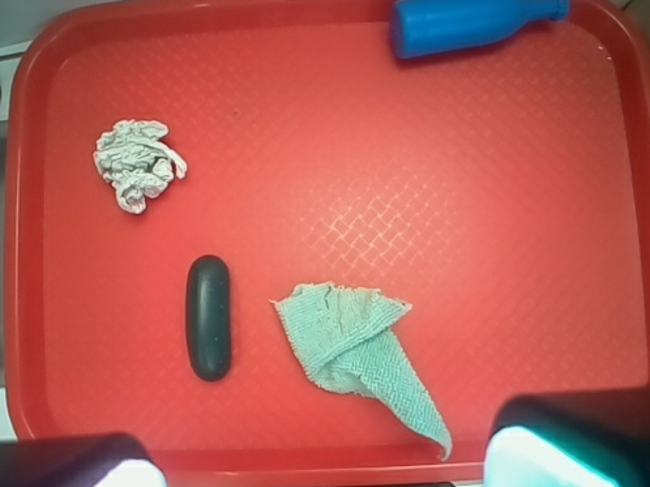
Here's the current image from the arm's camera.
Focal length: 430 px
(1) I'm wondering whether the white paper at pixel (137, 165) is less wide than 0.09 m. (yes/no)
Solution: Yes
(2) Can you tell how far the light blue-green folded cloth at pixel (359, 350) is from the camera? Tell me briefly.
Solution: Roughly 0.270 m.
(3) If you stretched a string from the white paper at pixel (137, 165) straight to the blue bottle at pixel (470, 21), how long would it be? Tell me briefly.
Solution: That's roughly 0.241 m.
